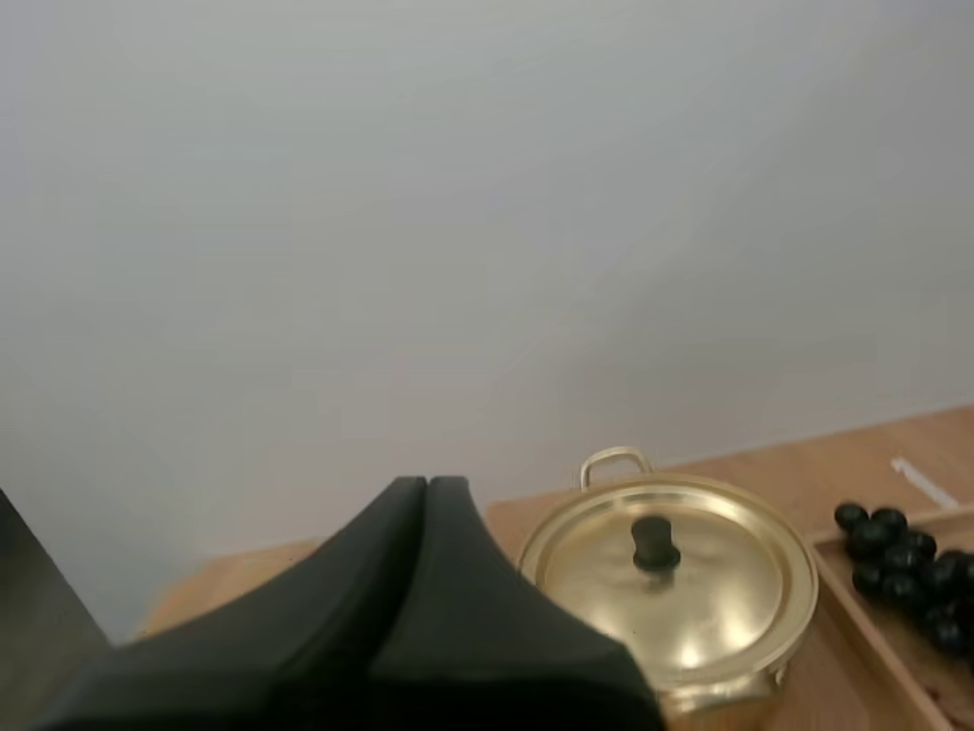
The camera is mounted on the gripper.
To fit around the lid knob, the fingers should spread 20 millimetres.
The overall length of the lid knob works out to 32 millimetres.
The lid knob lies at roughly 337 millimetres from the camera.
